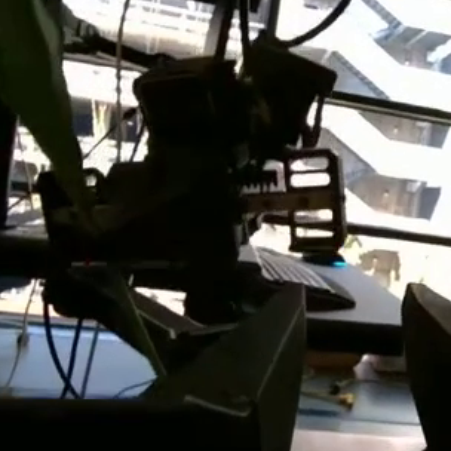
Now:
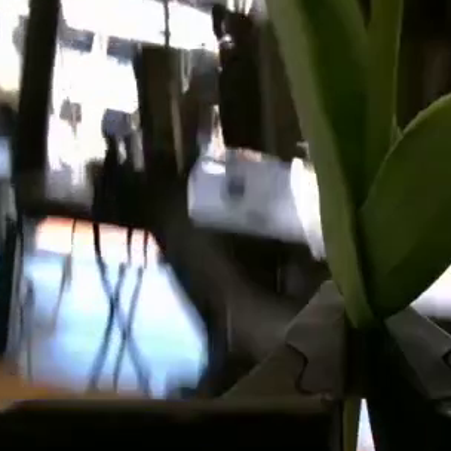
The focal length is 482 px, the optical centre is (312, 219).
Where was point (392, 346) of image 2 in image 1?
on the gripper
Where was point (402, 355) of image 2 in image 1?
on the gripper
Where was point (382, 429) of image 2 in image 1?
on the gripper
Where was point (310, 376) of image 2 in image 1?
on the gripper
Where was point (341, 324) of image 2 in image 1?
on the gripper
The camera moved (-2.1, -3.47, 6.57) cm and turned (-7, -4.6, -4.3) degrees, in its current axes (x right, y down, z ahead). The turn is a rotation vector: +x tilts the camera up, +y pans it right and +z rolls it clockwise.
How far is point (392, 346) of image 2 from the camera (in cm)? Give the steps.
Match in image 1: it moves with the camera, so can't triangulate
Depth by eye: about 7.4 cm
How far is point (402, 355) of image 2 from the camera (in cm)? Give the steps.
Match in image 1: it moves with the camera, so can't triangulate
Depth by eye: about 7.0 cm
